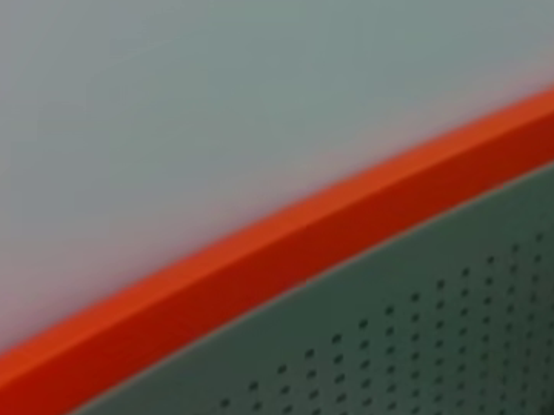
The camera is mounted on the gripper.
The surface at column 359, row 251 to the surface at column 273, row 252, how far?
3.0 centimeters.
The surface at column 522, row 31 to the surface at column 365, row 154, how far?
6.1 centimeters.
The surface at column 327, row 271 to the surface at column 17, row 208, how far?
9.0 centimeters.
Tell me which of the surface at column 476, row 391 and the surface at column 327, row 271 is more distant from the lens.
The surface at column 476, row 391.
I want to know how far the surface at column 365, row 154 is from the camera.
27.3 centimeters.
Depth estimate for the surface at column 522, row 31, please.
27.9 centimeters.
